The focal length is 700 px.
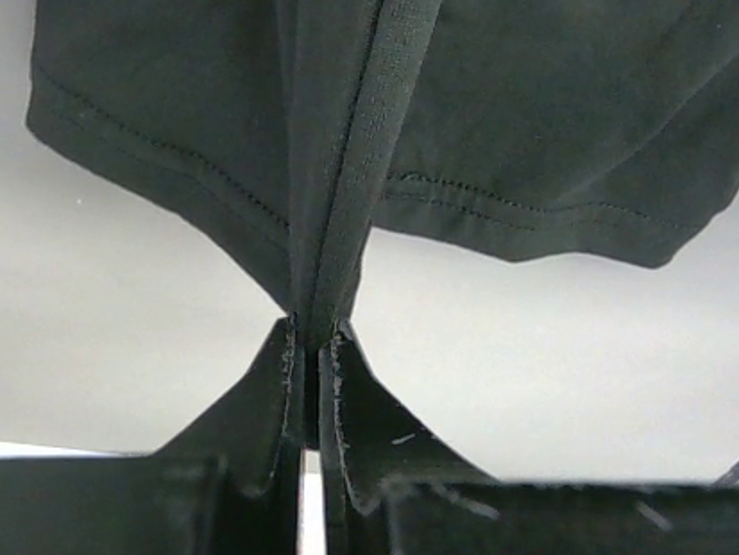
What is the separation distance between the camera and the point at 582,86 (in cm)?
18.2

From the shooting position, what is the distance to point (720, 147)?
19.1cm

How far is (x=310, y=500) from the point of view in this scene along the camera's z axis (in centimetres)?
11.2

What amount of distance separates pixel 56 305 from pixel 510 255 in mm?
162

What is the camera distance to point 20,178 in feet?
0.675

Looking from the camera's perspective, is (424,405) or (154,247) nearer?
(154,247)

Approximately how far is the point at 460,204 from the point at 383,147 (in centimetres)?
8.3

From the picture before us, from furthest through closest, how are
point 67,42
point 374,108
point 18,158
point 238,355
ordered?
1. point 238,355
2. point 18,158
3. point 67,42
4. point 374,108

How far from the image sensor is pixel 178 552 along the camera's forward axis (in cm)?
3.3

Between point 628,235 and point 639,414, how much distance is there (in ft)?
0.412

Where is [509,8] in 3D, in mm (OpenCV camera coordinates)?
(34, -66, 171)

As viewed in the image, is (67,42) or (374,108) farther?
(67,42)

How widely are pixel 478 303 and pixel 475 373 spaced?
4.2 cm

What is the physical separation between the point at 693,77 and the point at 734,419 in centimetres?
19.5

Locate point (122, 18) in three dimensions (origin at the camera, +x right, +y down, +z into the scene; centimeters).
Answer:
(-6.0, -6.3, 16.4)

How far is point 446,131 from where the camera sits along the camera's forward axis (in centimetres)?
18.9

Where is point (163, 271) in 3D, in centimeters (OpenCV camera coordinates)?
(-7.1, -0.2, 23.7)

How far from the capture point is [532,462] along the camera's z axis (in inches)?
13.32

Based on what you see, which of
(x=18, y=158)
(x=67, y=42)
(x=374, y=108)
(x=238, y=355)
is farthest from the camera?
(x=238, y=355)

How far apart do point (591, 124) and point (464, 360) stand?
0.120 m

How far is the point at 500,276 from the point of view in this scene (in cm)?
24.5

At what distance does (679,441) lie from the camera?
328 millimetres

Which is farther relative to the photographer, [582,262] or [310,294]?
[582,262]
